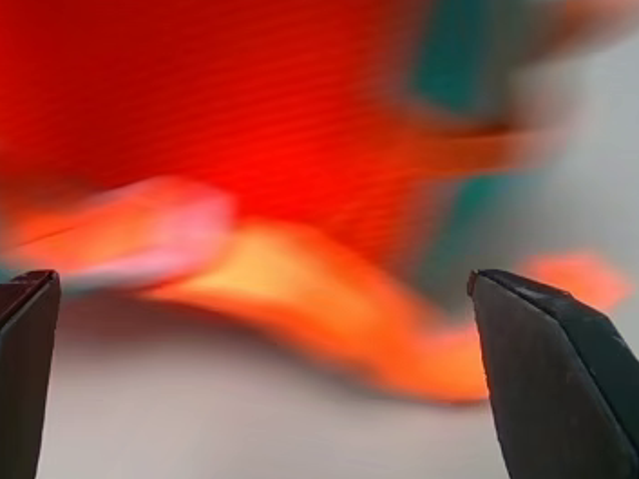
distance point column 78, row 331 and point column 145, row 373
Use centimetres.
3.1

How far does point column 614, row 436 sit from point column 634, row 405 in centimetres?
0.5

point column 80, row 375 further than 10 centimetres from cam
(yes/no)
yes

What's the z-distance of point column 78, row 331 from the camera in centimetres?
26.1

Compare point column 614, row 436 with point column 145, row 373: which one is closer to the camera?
point column 614, row 436

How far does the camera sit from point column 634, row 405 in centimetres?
8.9

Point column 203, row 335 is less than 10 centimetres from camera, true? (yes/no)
no

